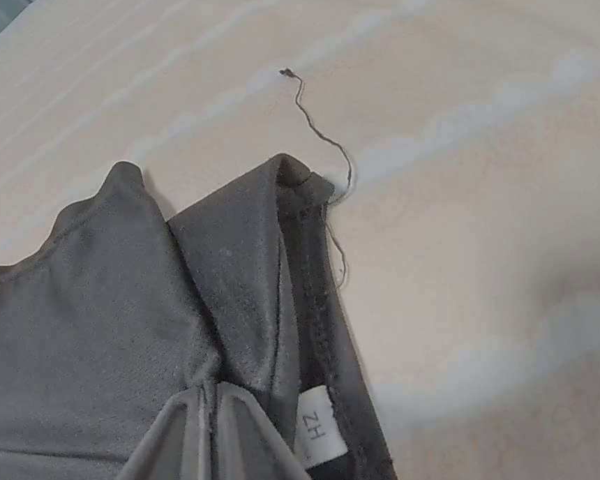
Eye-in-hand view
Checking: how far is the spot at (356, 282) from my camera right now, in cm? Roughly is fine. approx. 12 cm
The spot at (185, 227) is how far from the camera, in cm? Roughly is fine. approx. 13 cm
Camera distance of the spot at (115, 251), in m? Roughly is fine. approx. 0.14 m
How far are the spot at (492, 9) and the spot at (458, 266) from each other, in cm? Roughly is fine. approx. 12 cm
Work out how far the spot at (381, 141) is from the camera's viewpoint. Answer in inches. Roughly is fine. approx. 5 in
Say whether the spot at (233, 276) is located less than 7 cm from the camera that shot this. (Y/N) N
